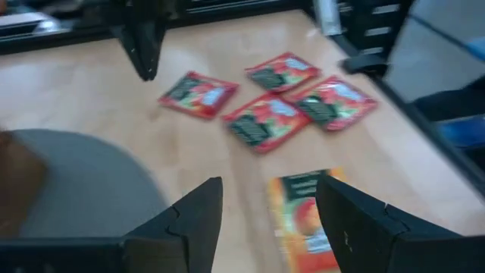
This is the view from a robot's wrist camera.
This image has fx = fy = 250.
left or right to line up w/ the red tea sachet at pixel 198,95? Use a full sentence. For alignment with the red tea sachet at pixel 198,95, the direction of travel is left.
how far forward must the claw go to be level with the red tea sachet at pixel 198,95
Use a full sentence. Counting only the direction the gripper points, the red tea sachet at pixel 198,95 is ahead of the jaw tips by 188 mm.
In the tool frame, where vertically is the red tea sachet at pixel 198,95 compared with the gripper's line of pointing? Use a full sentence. On the wrist cam picture, the red tea sachet at pixel 198,95 is away from where the fingers aim, vertically, by 5 mm up.
